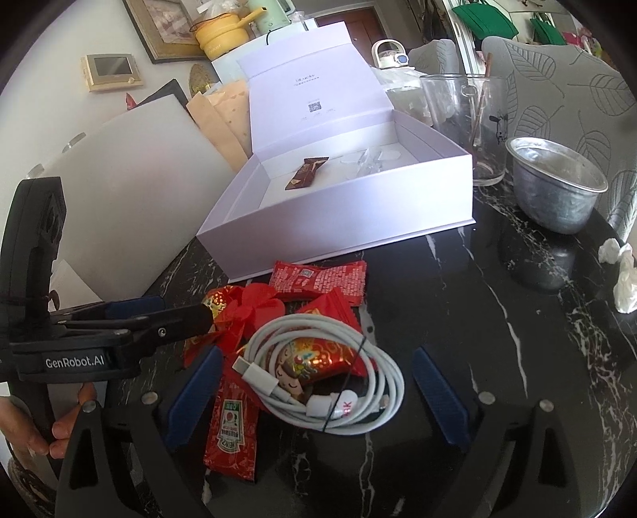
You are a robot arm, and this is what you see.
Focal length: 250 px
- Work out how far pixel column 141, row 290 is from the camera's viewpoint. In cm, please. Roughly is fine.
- 29 centimetres.
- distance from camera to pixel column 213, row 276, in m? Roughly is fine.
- 0.24 metres or so.
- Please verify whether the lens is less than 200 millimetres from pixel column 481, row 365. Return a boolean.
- true
